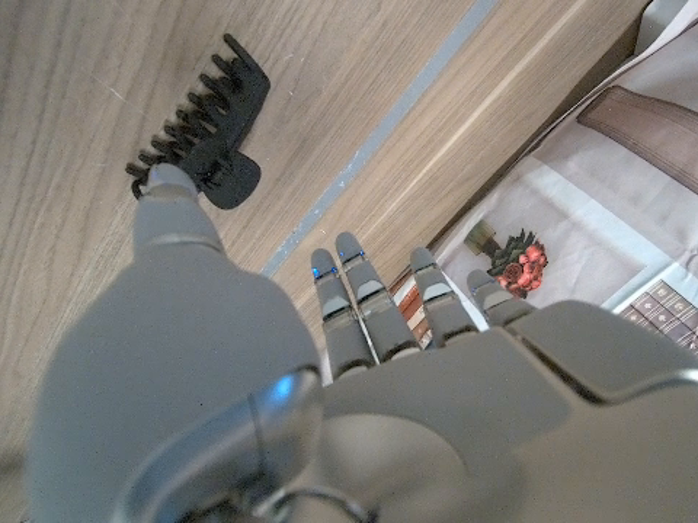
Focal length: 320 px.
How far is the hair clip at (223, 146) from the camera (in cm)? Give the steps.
Physical size ≈ 6.1 cm
Opposite edges: (176, 111), (261, 174)
Apparent size = √((261 − 176)² + (174 − 111)²) = 106 px
Depth = focal length × physical size ÷ apparent size = 320 × 6.1 ÷ 106 = 18.4 cm
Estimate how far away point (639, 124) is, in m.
0.359
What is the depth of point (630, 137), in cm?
36.3
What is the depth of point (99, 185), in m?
0.210
